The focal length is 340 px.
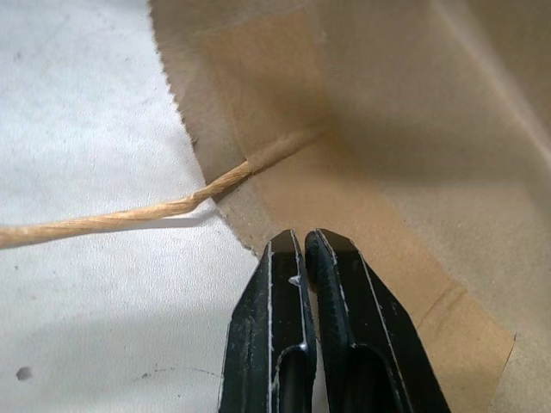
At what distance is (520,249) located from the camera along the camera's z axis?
11.5 cm

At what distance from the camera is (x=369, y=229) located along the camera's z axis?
0.373 feet

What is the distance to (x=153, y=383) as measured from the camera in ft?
0.286

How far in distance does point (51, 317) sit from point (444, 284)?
116 millimetres

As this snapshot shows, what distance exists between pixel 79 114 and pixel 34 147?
0.72 inches

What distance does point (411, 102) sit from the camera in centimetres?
13.1

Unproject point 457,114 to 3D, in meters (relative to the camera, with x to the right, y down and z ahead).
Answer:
(0.074, -0.037, 0.134)

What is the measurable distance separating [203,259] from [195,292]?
0.011 m

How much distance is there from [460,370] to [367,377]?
0.054 meters

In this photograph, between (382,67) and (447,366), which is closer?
(447,366)

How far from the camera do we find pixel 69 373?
3.26 inches

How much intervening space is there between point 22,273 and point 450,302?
12.4 centimetres

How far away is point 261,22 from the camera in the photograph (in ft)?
0.380

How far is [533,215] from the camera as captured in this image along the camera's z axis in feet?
0.395

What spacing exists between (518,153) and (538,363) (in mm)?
75

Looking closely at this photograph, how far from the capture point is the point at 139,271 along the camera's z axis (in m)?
0.097

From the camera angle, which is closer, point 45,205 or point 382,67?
point 45,205

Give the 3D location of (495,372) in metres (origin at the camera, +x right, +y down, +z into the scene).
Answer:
(0.066, 0.049, 0.099)

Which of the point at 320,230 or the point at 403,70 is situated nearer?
the point at 320,230

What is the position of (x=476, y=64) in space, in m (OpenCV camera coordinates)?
(0.084, -0.059, 0.137)

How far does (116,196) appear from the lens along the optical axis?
104mm
